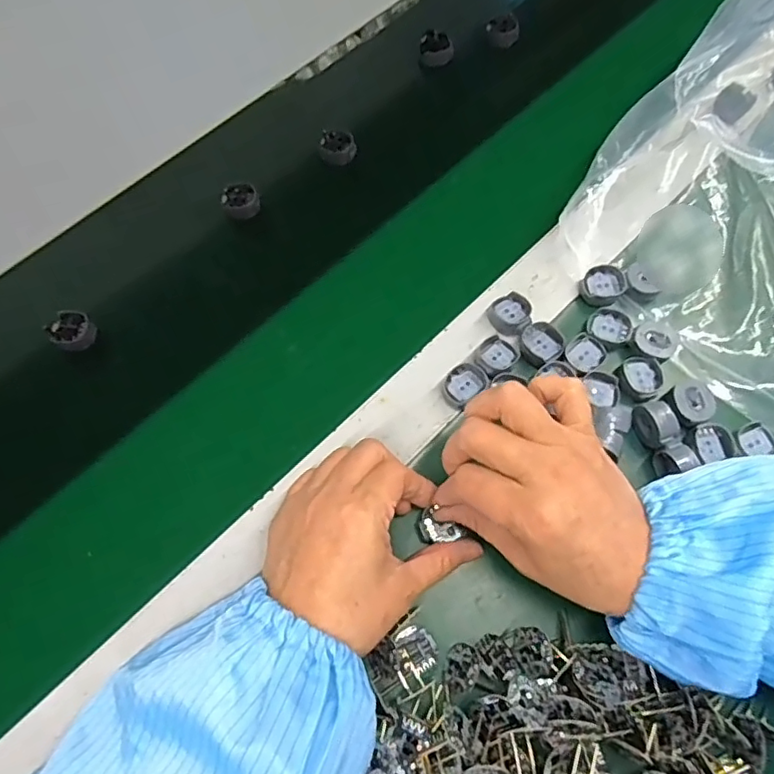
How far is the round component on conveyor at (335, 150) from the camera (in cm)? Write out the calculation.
Opposite edges: (318, 148), (357, 148)
Actual size ≈ 3.1 cm
Apparent size = 357 − 318 = 39 px
Focal length ≈ 580 px
Distance from the camera = focal length × actual size / apparent size = 580 × 3.1 / 39 = 46.1 cm
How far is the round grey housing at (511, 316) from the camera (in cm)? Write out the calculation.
Opposite edges: (495, 329), (526, 298)
Actual size ≈ 3.0 cm
Apparent size = √((526 − 495)² + (329 − 298)²) = 44 px
Distance from the camera = focal length × actual size / apparent size = 580 × 3.0 / 44 = 39.5 cm
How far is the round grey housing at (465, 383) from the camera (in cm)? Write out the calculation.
Opposite edges: (446, 400), (482, 369)
Actual size ≈ 3.1 cm
Apparent size = √((482 − 446)² + (400 − 369)²) = 48 px
Distance from the camera = focal length × actual size / apparent size = 580 × 3.1 / 48 = 37.5 cm
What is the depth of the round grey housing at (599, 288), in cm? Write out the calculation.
Opposite edges: (578, 285), (626, 285)
Actual size ≈ 3.4 cm
Apparent size = 626 − 578 = 48 px
Distance from the camera = focal length × actual size / apparent size = 580 × 3.4 / 48 = 41.1 cm
